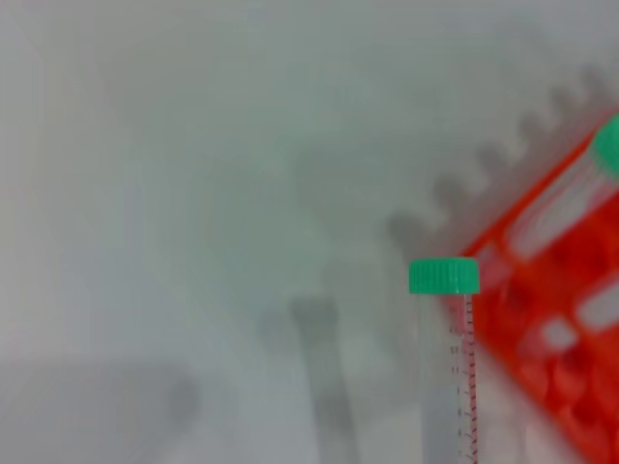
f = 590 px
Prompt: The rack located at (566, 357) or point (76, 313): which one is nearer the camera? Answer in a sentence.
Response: Between the rack located at (566, 357) and point (76, 313), the one closer to the camera is point (76, 313).

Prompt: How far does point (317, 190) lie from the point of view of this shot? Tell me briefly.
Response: The camera's distance to point (317, 190) comes out to 281 millimetres.

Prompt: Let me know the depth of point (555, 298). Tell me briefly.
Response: Point (555, 298) appears at a camera distance of 223 millimetres.

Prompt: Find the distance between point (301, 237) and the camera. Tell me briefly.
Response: The depth at point (301, 237) is 268 millimetres.

